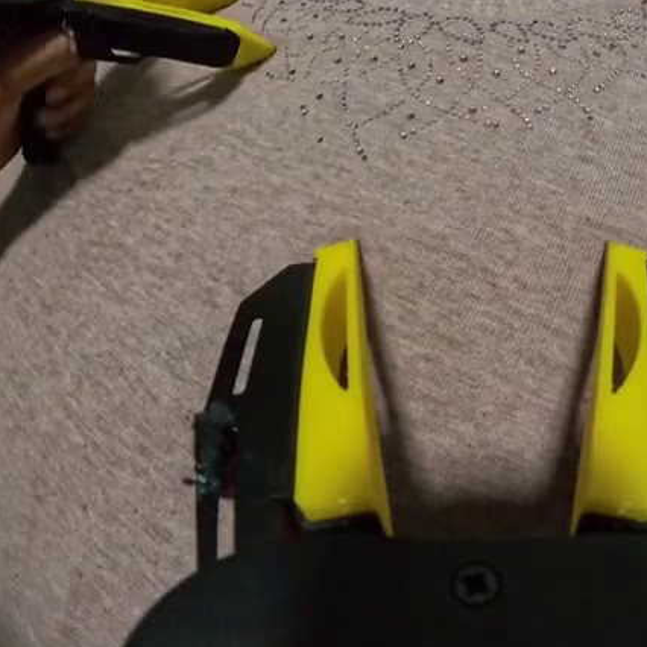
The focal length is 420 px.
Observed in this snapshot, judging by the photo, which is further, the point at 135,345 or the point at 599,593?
the point at 135,345

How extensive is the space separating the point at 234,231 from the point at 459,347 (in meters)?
0.121

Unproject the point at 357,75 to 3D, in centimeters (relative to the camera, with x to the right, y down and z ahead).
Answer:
(1.2, -13.9, 21.8)

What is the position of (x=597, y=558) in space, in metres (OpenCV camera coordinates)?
(0.033, 0.033, 0.044)

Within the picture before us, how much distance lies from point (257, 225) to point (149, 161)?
10.0 centimetres

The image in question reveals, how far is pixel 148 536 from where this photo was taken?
0.603 ft

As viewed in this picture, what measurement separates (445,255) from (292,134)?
0.111 meters

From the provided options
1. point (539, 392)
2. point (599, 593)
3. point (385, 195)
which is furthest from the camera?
point (385, 195)

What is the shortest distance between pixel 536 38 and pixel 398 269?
0.540 ft

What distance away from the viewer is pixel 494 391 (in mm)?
149

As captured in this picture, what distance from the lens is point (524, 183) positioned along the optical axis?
0.167 meters

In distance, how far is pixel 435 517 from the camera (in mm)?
145

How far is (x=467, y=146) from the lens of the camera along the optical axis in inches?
7.17

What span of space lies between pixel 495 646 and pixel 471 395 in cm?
11.7

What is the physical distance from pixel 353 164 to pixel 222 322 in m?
0.096

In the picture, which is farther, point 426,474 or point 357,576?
point 426,474

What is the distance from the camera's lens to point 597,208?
0.151 meters

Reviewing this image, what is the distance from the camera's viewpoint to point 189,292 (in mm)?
208

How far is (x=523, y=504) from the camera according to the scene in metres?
0.135

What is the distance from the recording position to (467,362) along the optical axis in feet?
0.510

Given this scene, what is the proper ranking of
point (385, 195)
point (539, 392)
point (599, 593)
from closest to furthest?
point (599, 593)
point (539, 392)
point (385, 195)

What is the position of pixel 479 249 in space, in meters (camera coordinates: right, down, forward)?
(0.064, -0.030, 0.166)

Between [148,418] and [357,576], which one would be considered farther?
[148,418]
